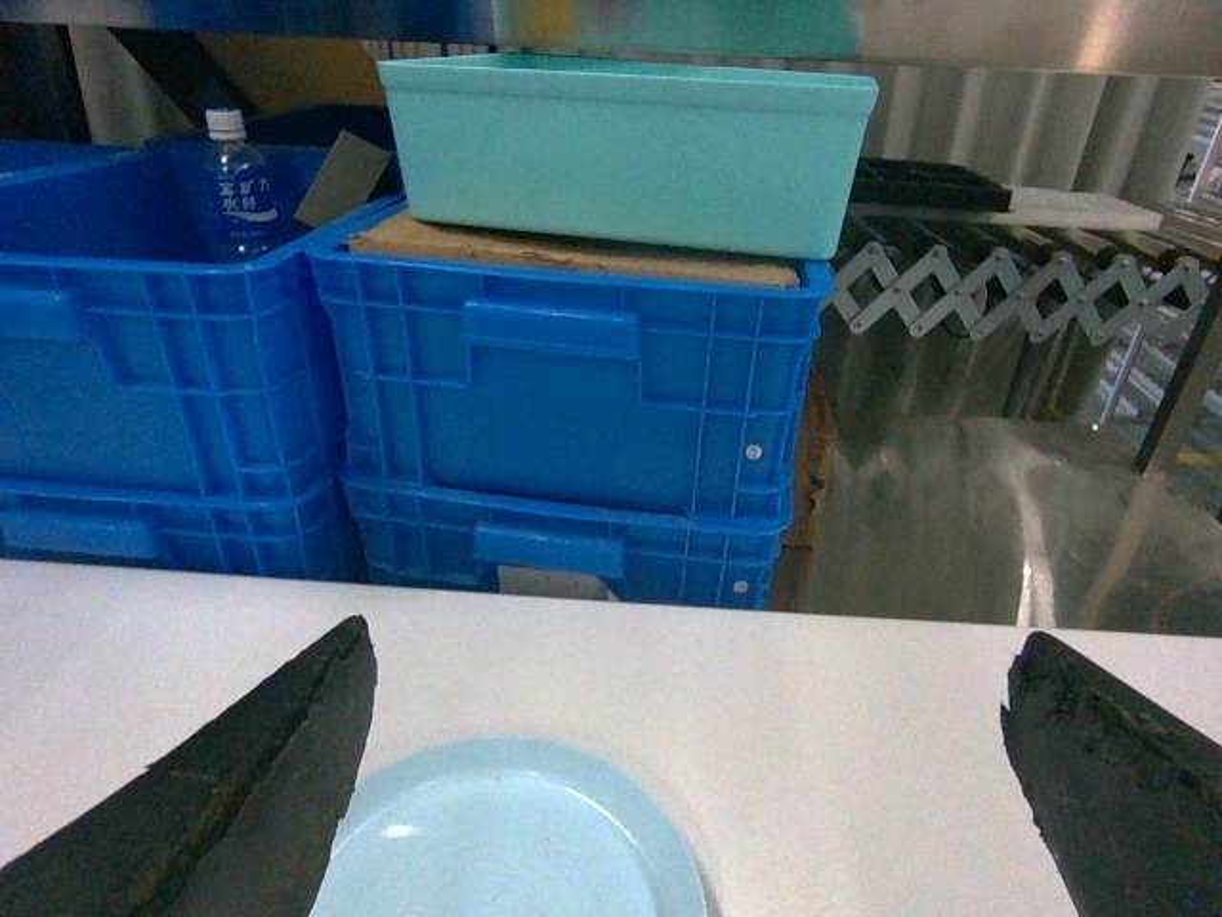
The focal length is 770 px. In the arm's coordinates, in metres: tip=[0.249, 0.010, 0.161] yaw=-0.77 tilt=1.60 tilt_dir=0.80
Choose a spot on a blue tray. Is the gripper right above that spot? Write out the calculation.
Blue tray: pixel (512, 837)
Spot straight below the gripper: below the image
Error right in the image ≈ -0.054 m
Error up in the image ≈ 0.152 m
Image right, in the arm's axes = (cos(yaw), sin(yaw)) = (cos(-0.77), sin(-0.77)) = (0.718, -0.696)
Image up, in the arm's axes = (-sin(yaw), cos(yaw)) = (0.696, 0.718)
Move = error right * image right + error up * image up = -0.054 * (0.718, -0.696) + 0.152 * (0.696, 0.718) = (0.067, 0.147) m
Target = tip + move = (0.249, 0.010) + (0.067, 0.147) = (0.316, 0.157) m
Distance to move = sqrt(0.067^2 + 0.147^2) = 0.162 m
Lined up (within 0.02 m)? 0.162 >= 0.02, so no
